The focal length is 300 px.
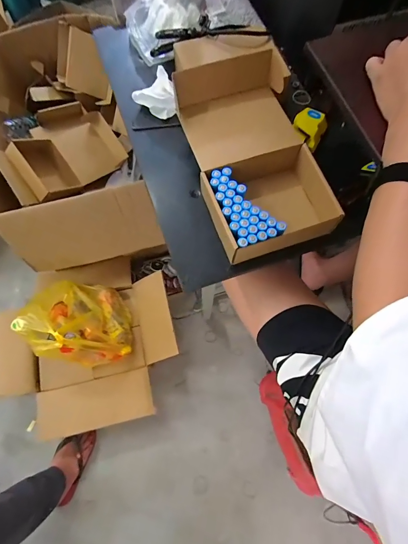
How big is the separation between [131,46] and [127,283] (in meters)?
0.65

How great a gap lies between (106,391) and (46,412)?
0.579 ft

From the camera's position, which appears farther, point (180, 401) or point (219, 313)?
point (219, 313)

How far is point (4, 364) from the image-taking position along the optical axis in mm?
940

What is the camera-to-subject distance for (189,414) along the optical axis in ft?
3.24

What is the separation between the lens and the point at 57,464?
882mm

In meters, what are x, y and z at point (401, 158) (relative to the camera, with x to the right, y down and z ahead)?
(0.200, -0.114, 0.313)

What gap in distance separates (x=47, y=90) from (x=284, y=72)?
0.92 meters

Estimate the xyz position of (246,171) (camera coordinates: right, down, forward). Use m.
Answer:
(0.065, -0.153, 0.468)

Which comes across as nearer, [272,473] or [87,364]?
[87,364]

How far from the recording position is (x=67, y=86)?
101.5 cm

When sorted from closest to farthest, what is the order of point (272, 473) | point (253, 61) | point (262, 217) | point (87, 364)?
point (262, 217), point (253, 61), point (87, 364), point (272, 473)

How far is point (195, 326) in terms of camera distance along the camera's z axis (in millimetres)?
1088

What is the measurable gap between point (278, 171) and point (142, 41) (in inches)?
14.00

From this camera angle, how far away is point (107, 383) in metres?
0.92

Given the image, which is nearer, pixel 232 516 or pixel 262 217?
pixel 262 217

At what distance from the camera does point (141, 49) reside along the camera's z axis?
1.854 feet

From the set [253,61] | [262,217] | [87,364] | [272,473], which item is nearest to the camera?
[262,217]

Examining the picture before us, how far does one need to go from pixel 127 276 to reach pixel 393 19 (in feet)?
2.87

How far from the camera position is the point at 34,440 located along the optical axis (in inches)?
38.59

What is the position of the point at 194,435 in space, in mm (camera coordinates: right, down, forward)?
(-32, 537, 971)

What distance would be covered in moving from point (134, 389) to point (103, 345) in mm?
190

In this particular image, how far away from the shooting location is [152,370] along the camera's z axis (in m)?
1.00
